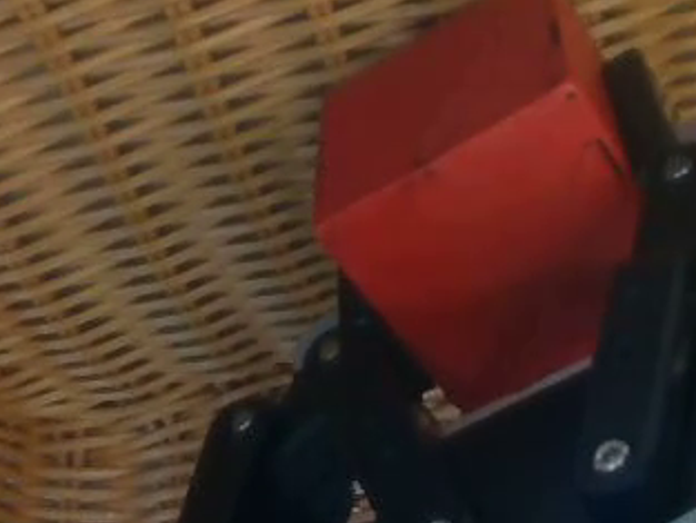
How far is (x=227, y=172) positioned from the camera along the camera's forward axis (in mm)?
291

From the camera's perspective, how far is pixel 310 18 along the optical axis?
0.273m

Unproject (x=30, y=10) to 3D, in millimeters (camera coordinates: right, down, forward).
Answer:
(-61, -48, 268)

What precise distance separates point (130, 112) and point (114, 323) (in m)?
0.056

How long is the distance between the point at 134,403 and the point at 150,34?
0.100 metres

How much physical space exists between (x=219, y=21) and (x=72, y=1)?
0.028 metres

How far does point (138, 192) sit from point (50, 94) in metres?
0.028

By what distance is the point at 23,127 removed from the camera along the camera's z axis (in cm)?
28.1

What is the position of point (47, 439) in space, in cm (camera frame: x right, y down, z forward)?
(-7.5, 4.4, 33.6)

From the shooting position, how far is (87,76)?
0.277m

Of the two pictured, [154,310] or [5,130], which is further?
[154,310]

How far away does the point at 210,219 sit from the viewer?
0.298 m

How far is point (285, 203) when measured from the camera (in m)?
0.298

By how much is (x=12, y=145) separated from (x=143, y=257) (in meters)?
0.039

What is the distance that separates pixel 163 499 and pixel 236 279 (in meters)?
0.060

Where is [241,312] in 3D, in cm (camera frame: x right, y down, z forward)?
(-2.5, 1.2, 31.5)

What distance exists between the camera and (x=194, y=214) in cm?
29.7

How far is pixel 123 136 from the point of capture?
283 millimetres

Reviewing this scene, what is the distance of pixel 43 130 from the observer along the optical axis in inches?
11.11

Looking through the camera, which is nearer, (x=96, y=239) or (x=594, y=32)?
(x=594, y=32)
